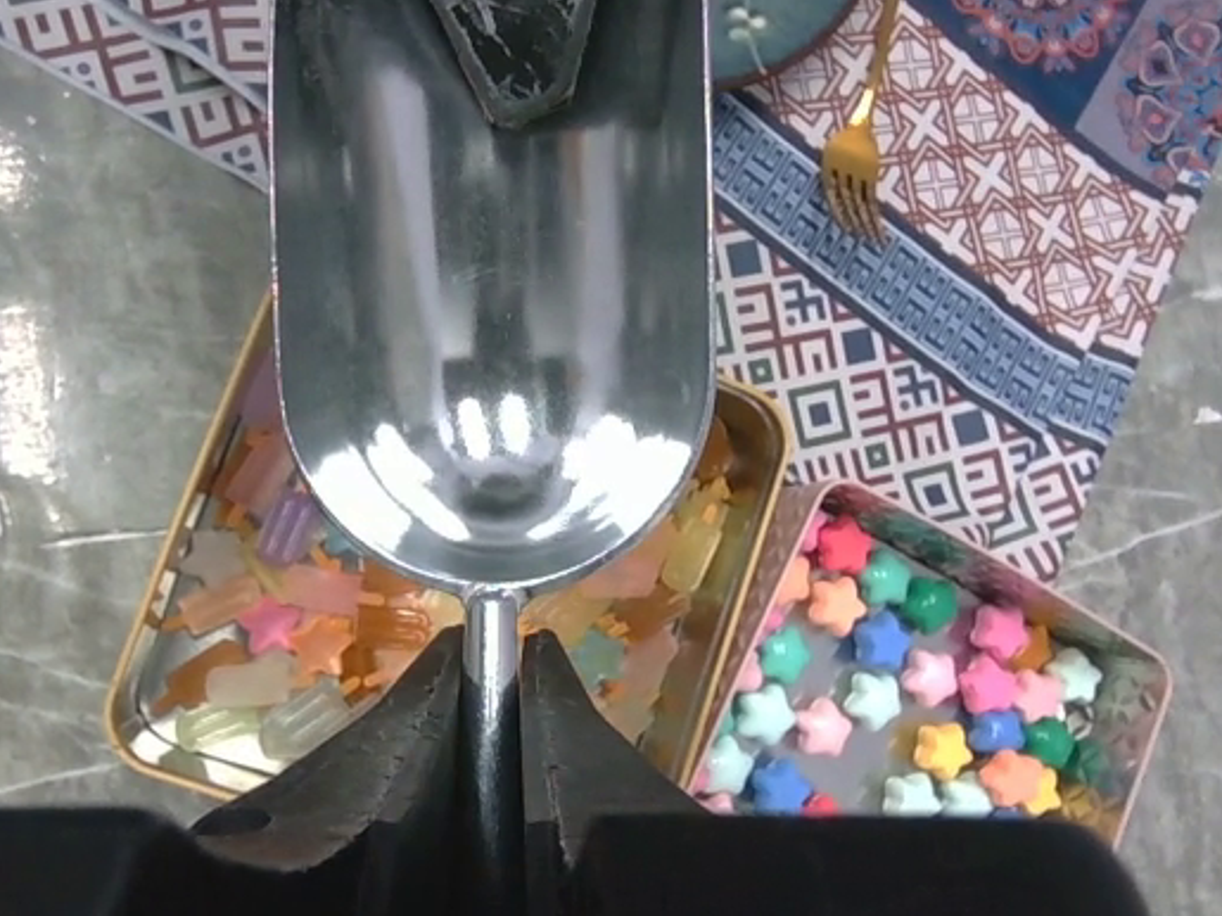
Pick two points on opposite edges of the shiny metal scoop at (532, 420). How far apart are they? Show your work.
Real size ≈ 5.5 cm
Endpoints: (287, 425), (707, 417)
Size in pixels = √((707 − 287)² + (425 − 417)²) = 420 px
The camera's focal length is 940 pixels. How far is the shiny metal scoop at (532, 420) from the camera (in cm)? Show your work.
Depth = focal length × real size ÷ size in pixels = 940 × 5.5 ÷ 420 = 12.3 cm
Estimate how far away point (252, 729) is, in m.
0.325
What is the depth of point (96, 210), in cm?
33.0
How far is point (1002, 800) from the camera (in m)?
0.374
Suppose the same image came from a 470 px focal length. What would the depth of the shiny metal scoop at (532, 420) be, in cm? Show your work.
Depth = focal length × real size ÷ size in pixels = 470 × 5.5 ÷ 420 = 6.2 cm
